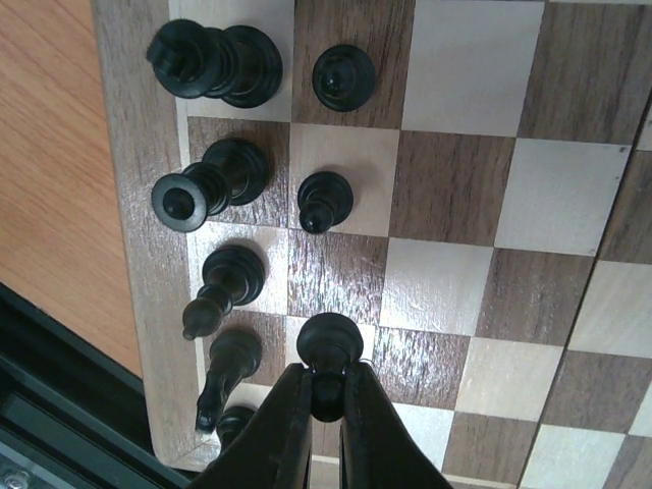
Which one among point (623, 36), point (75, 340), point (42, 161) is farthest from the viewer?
point (75, 340)

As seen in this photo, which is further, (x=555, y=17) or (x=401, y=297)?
(x=401, y=297)

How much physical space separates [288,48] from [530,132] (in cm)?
6.6

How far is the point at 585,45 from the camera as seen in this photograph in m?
0.093

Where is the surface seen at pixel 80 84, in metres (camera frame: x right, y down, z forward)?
(-0.085, -0.055, 0.136)

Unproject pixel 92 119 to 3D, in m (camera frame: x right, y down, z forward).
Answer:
(-0.083, -0.044, 0.140)

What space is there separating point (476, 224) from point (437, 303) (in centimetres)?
2.7

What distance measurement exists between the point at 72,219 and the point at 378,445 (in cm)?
15.1

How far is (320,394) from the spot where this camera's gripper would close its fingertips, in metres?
0.014

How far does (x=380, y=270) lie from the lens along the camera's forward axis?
121 millimetres

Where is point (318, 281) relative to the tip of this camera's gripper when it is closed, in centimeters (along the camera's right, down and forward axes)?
(-0.4, -2.2, 3.0)

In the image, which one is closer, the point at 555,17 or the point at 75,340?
the point at 555,17

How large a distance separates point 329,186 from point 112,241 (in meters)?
0.100

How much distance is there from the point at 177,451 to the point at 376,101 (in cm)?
15.5

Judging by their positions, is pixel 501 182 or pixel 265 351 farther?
pixel 265 351

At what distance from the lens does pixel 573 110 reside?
0.099 metres

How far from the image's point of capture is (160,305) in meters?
0.136

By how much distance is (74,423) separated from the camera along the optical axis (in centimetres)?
20.3

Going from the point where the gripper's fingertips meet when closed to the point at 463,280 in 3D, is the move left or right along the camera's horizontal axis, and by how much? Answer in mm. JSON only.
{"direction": "right", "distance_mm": 40}

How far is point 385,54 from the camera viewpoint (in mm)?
99

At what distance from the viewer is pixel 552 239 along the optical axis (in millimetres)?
111

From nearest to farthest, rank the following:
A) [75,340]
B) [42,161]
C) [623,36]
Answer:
[623,36], [42,161], [75,340]

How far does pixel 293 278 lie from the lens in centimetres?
12.6

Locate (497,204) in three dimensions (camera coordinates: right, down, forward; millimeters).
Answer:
(47, -11, 109)

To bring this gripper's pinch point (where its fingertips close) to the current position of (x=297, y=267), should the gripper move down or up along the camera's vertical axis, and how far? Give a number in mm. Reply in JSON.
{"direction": "up", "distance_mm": 27}

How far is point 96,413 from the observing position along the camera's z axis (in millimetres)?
201

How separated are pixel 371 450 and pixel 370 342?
3.01 inches
